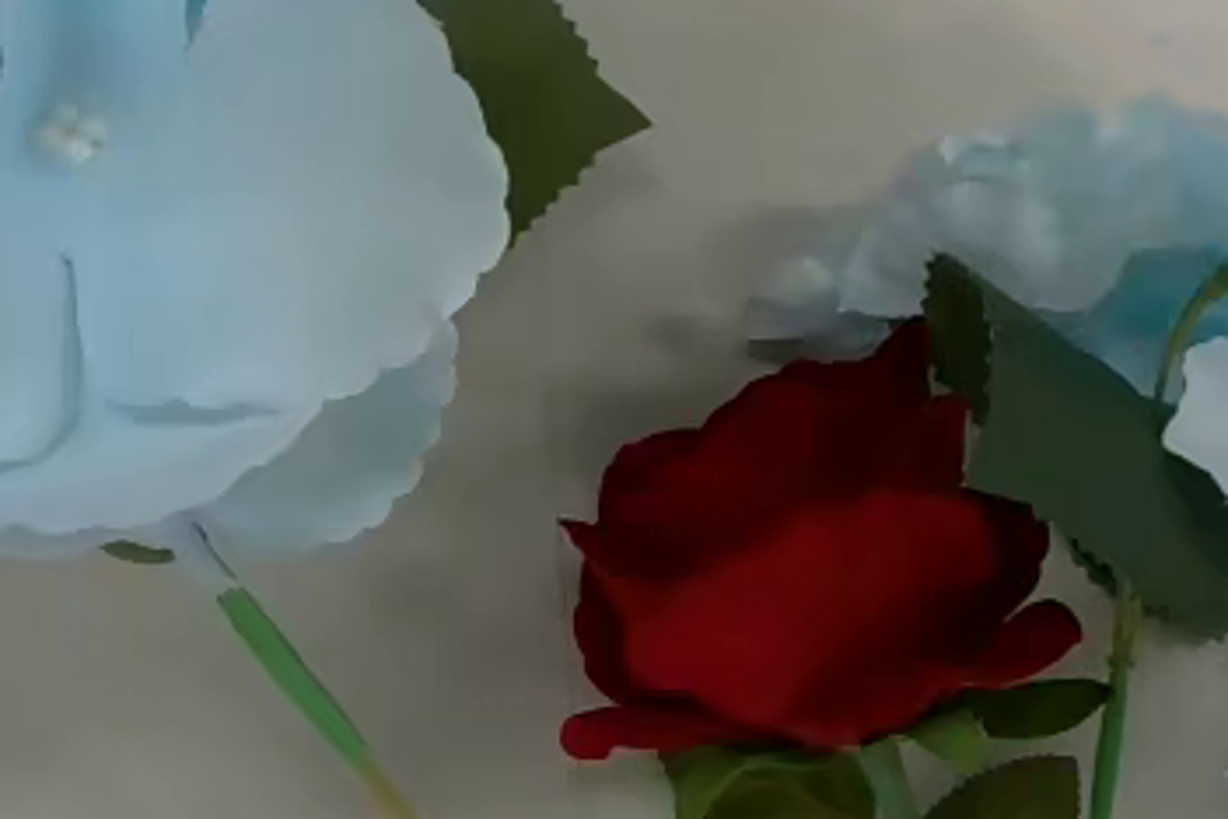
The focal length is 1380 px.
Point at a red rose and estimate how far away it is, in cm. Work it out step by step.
Position in the image: (809, 582)
Opposite edges: (718, 411), (846, 748)
Size in pixels = √((846 − 718)² + (748 − 411)²) = 360 px
Actual size ≈ 5.9 cm
Depth = focal length × actual size ÷ size in pixels = 1380 × 5.9 ÷ 360 = 22.6 cm
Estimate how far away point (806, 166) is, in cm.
29.2
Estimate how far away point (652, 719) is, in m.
0.230
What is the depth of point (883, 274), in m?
0.264
